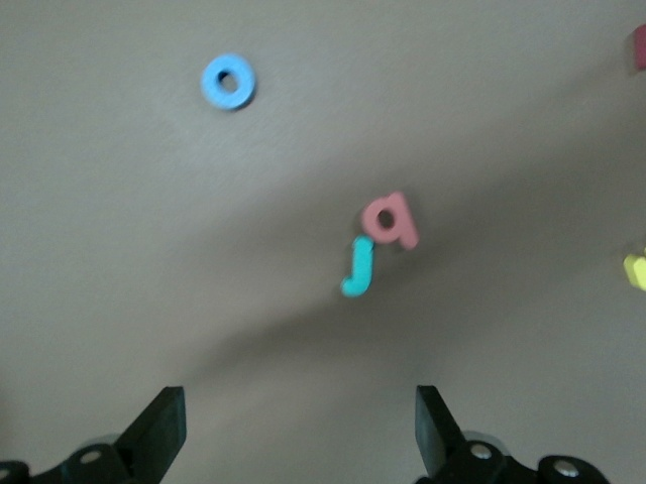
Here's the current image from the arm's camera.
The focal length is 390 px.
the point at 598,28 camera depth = 0.213 m
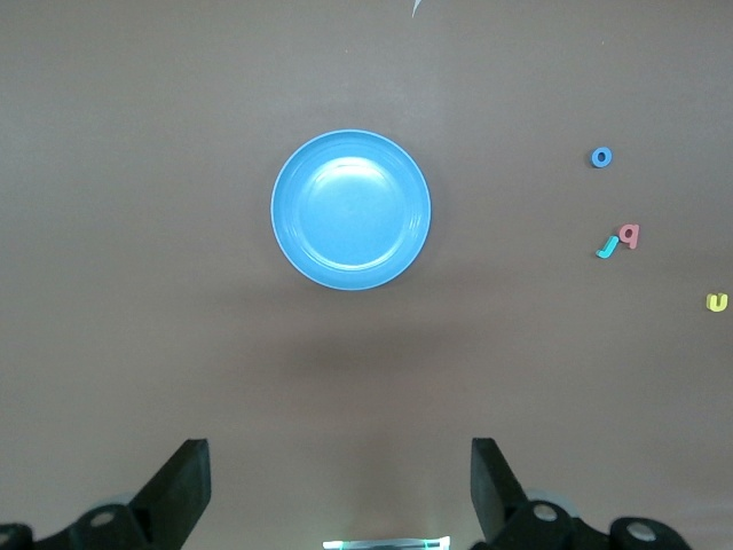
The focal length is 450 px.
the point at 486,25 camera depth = 0.527 m
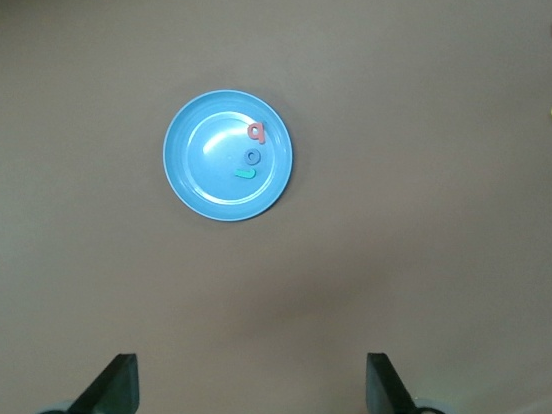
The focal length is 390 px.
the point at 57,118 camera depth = 0.613 m
